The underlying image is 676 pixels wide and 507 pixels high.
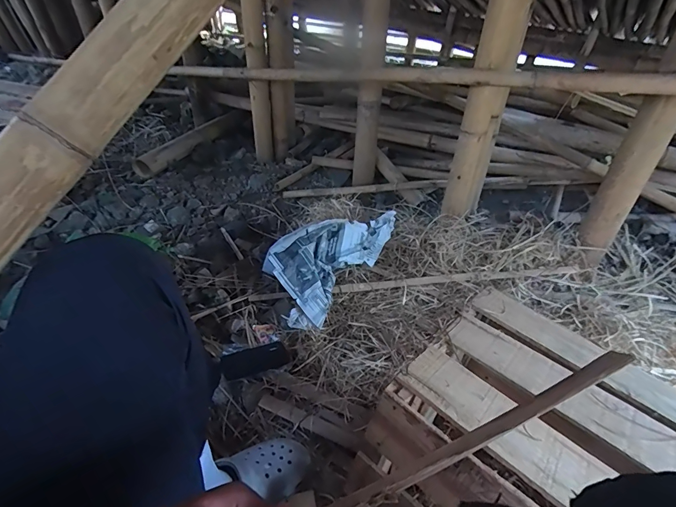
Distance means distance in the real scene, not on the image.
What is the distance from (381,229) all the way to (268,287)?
0.409 metres

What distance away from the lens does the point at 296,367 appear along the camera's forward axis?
3.021ft

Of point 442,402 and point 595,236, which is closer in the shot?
point 442,402

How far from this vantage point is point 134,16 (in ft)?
1.101

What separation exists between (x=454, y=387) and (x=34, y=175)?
47.9cm

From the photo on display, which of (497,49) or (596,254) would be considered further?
(596,254)

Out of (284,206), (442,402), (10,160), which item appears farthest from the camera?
(284,206)

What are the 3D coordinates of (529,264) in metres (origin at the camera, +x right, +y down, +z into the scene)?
(0.586, 0.032, 1.139)

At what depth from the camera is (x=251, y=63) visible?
1574 millimetres

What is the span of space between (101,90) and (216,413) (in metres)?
0.686

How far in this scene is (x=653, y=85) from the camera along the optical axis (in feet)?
2.828

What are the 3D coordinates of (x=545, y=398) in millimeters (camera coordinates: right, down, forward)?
(140, 98, 251)

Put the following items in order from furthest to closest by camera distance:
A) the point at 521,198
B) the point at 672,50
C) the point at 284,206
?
1. the point at 521,198
2. the point at 284,206
3. the point at 672,50

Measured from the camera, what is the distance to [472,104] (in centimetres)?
114.9

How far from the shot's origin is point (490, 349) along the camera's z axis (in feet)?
1.745

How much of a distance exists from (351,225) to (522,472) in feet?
2.884

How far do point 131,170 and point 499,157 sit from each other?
5.042 feet

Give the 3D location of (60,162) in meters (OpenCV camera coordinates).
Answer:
(-0.241, -0.079, 0.323)

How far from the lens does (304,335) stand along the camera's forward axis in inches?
39.71

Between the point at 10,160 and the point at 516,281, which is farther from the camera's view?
the point at 516,281

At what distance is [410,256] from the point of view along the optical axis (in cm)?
122.0

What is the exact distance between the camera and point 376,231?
1.231 m

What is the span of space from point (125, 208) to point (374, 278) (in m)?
0.917
